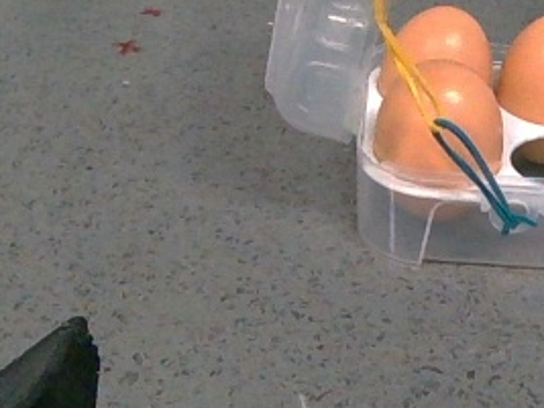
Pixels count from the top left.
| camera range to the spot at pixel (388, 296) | 0.255 m. |
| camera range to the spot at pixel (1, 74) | 0.386 m. |
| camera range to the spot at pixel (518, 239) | 0.256 m. |
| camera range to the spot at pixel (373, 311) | 0.250 m. |
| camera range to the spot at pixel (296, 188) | 0.306 m. |
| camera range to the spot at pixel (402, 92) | 0.255 m. |
